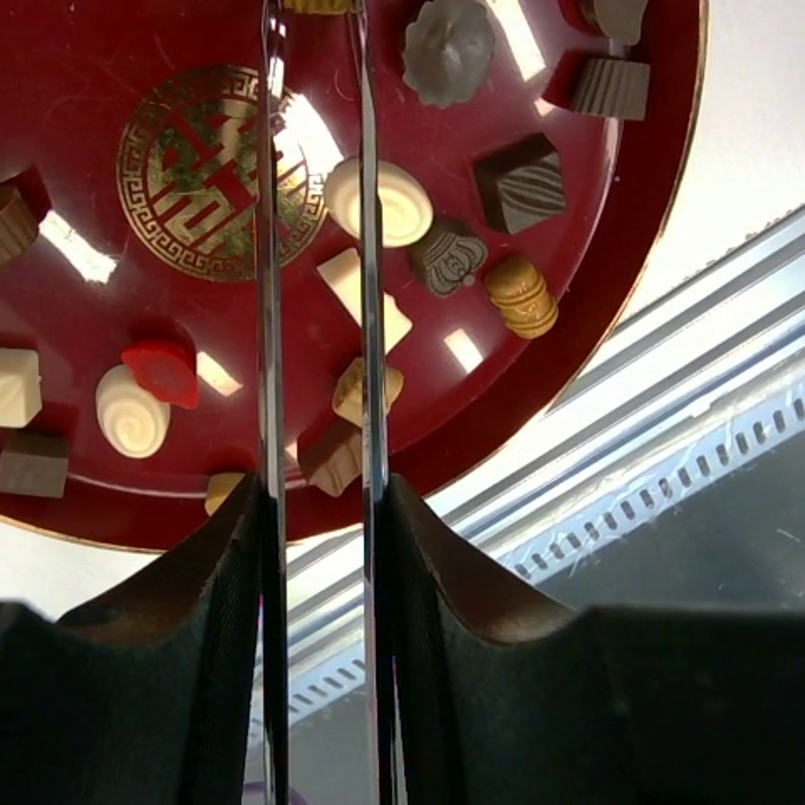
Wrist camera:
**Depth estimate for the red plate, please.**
19.1 cm

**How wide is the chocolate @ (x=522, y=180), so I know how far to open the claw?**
2.8 cm

